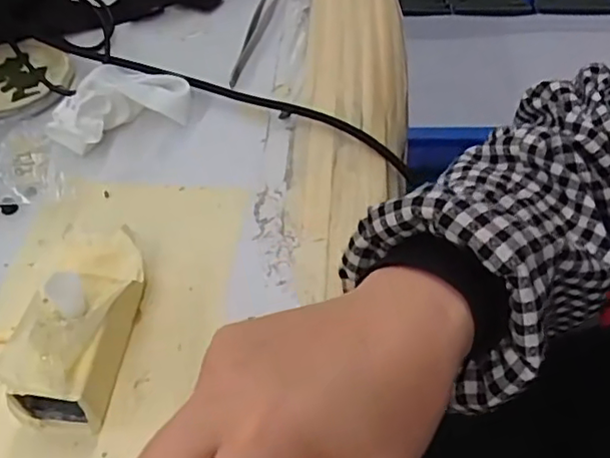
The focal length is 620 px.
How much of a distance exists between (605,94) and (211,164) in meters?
0.223

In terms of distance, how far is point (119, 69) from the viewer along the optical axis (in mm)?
397

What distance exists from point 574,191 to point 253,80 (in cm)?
21.4

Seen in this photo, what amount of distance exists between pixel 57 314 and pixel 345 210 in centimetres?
15.3

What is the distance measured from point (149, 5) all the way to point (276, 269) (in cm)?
25.3

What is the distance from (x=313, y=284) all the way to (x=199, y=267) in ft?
0.191

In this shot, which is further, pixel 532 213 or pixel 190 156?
pixel 190 156

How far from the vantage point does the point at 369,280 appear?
24.5 cm

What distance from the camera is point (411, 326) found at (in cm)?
21.6

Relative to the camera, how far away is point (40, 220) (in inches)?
12.85

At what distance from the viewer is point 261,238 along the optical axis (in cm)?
32.6

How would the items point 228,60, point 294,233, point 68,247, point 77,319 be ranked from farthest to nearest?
point 228,60 → point 294,233 → point 68,247 → point 77,319

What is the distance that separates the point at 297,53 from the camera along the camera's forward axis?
16.84 inches

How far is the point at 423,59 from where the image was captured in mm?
696

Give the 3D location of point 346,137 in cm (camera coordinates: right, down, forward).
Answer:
(2.4, -5.4, 36.6)

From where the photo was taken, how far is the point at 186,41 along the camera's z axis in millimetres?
440

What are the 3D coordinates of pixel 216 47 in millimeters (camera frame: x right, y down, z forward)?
(-65, -134, 454)

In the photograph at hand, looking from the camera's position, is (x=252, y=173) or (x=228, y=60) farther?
(x=228, y=60)

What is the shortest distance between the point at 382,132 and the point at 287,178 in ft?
0.220

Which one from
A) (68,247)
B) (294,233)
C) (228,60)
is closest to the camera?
(68,247)

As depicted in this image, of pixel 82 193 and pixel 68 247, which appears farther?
pixel 82 193

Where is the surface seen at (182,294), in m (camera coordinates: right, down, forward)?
(-0.060, 0.032, 0.305)

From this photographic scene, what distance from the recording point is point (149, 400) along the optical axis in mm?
270
